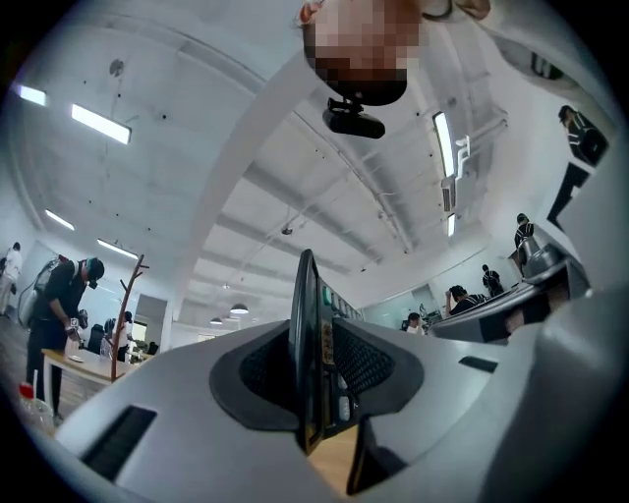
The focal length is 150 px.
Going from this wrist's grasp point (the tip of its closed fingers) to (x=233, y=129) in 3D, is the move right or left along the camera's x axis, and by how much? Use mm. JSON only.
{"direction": "left", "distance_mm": 470}

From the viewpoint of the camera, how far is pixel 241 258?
4.469 m

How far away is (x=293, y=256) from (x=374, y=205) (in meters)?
2.887

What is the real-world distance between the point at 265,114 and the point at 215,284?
564.3 centimetres

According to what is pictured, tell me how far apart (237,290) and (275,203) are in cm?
401.8

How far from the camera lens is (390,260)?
5441mm

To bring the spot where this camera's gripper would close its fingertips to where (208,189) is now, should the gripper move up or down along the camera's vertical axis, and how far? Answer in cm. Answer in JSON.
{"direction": "up", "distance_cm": 50.2}

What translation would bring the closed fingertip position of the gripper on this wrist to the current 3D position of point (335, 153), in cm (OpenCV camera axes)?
(33.8, -152.5, 194.8)

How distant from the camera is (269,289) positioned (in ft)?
20.212

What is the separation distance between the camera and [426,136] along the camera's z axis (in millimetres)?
1779

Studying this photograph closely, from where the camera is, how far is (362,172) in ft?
7.779

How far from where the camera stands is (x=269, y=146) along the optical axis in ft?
6.720

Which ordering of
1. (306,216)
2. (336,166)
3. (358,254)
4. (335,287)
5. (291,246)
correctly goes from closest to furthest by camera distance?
(336,166) < (306,216) < (291,246) < (358,254) < (335,287)

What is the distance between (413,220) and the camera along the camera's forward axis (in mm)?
3713

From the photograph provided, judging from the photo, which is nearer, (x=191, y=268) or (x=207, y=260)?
(x=191, y=268)

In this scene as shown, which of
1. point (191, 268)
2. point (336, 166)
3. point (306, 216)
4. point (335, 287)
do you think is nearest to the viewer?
point (191, 268)

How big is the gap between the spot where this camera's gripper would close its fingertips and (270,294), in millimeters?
6648

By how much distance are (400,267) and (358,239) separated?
228.0 cm

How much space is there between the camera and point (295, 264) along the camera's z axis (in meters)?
5.195

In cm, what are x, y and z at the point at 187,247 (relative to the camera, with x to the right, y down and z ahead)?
(-144.3, -1.8, 140.7)

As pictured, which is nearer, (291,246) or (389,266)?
(291,246)

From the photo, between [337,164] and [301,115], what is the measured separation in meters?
0.953

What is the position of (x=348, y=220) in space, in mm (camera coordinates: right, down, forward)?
(899, -722, 3707)

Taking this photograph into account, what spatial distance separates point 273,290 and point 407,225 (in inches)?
222.54

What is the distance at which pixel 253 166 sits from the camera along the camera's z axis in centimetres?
228.6

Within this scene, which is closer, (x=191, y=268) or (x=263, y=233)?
(x=191, y=268)

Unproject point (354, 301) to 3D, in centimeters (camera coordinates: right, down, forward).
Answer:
(169.6, 217.3, 583.8)
